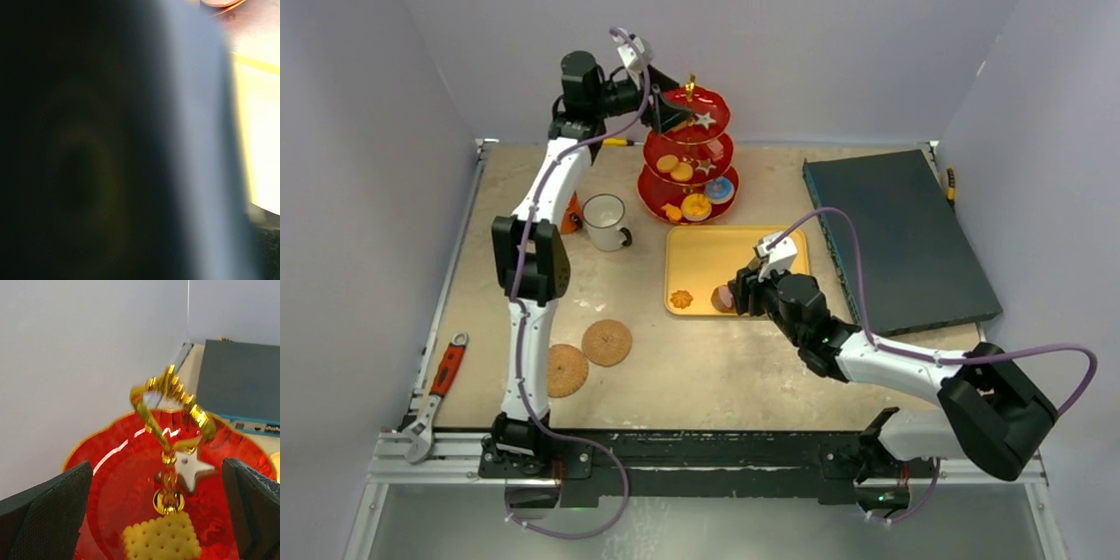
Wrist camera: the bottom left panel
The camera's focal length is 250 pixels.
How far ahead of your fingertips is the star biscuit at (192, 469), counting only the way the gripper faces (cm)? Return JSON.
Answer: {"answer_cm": 2.4}
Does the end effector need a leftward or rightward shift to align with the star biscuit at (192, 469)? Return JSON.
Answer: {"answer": "right"}
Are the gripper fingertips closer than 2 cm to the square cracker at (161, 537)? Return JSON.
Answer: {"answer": false}
